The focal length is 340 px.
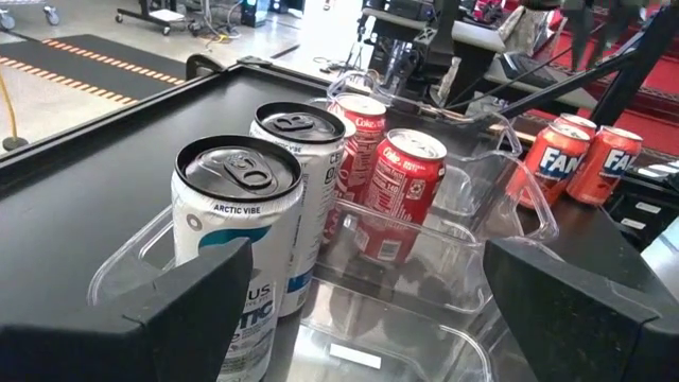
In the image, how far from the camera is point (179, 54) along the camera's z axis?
324.1 centimetres

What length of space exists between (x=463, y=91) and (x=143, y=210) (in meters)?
1.083

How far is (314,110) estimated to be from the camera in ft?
0.715

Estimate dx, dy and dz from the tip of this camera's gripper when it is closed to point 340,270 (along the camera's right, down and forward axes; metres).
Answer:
(-0.012, 0.052, 0.216)

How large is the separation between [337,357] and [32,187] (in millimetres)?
338

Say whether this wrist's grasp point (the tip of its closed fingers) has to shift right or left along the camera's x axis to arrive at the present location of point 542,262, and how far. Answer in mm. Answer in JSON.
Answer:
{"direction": "right", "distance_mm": 39}

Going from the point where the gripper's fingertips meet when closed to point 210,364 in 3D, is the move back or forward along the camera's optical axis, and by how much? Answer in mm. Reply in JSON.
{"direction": "back", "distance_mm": 28}

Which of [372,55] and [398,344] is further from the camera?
[372,55]

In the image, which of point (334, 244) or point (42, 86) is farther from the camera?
point (42, 86)

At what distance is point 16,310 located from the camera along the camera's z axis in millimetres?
238

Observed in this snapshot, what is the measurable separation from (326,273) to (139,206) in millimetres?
201

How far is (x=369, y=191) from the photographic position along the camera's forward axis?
12.56 inches

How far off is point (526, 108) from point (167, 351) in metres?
0.767

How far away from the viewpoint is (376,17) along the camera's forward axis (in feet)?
3.645

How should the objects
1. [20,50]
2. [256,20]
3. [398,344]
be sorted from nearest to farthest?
[398,344] → [20,50] → [256,20]

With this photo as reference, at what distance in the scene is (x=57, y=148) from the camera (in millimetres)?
372

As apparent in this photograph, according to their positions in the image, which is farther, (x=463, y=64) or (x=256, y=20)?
(x=256, y=20)

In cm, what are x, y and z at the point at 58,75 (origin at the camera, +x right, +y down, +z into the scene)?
(-196.3, -82.4, 235.3)

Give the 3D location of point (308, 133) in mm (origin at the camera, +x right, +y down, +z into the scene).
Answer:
(-19, -35, 196)

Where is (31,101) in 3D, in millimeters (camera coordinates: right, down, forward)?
(-1841, -554, 2013)

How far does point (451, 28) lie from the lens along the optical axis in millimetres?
631

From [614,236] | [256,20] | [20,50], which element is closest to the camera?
[614,236]

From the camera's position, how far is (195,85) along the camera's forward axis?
0.591 metres

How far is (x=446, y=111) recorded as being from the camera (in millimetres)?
768

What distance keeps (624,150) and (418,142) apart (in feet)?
1.428

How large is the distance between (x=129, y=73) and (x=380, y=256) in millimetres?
3058

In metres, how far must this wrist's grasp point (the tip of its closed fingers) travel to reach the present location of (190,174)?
0.083
